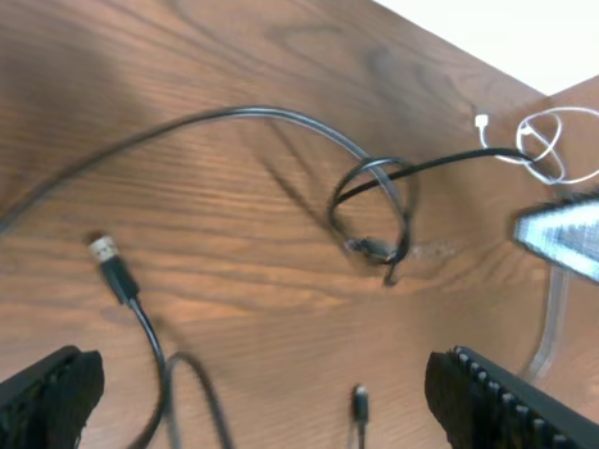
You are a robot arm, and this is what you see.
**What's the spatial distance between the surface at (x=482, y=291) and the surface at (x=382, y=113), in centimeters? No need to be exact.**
Approximately 24 cm.

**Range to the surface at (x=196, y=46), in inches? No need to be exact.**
I'd say 13 in.

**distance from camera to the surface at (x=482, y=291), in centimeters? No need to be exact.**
About 52 cm.

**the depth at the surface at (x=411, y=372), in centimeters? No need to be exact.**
Depth: 40 cm.

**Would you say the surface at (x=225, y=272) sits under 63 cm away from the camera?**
yes

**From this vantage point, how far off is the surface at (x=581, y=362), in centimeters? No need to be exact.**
It's about 66 cm away.

